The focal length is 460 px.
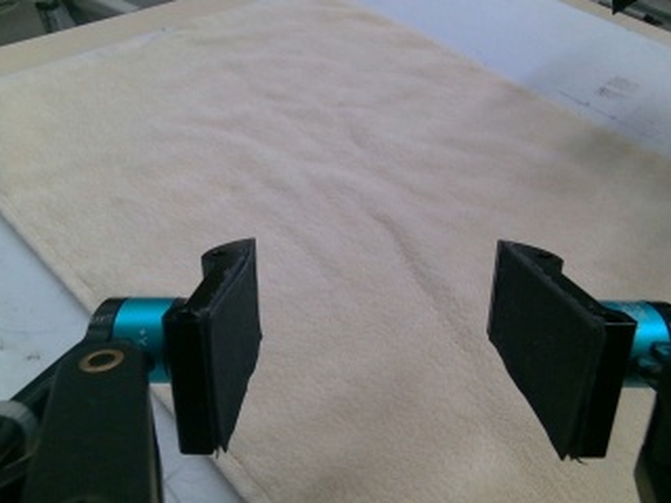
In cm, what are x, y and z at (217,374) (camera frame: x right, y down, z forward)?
(-2.0, 2.0, 7.5)

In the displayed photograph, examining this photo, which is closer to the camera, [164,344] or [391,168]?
[164,344]

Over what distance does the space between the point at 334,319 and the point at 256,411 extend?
0.178ft

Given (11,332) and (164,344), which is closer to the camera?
(164,344)

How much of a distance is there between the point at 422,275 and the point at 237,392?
0.547 ft

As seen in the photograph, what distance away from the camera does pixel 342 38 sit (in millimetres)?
397

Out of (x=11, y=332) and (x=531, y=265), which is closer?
(x=531, y=265)

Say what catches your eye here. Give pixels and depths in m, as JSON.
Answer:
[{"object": "towel", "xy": [391, 158], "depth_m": 0.297}]

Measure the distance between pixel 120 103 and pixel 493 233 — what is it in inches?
9.97

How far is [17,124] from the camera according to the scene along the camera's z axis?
0.275m

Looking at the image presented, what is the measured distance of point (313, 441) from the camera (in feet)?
0.585

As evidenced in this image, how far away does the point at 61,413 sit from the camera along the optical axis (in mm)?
57

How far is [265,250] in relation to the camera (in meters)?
0.234

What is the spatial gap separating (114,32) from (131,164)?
192mm

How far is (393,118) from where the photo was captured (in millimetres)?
326

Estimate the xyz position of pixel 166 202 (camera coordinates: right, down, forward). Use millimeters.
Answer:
(-93, -27, 249)

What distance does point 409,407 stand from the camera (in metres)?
0.192

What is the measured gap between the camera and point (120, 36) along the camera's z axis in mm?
373
